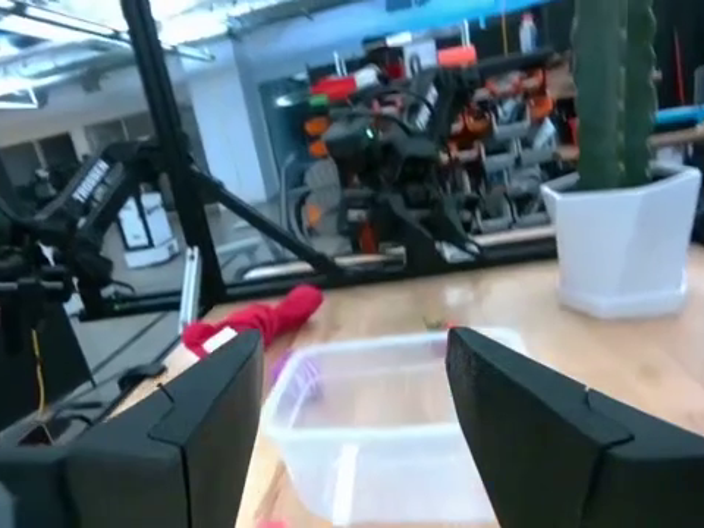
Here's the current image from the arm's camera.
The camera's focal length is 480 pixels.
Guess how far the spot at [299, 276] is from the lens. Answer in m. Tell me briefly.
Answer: About 0.83 metres.
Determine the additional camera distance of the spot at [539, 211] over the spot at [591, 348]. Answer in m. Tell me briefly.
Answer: 1.87 metres.
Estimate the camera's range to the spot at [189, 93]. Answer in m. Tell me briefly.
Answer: 4.98 metres from the camera.
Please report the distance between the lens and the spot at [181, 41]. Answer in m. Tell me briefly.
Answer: Roughly 4.85 metres from the viewpoint.
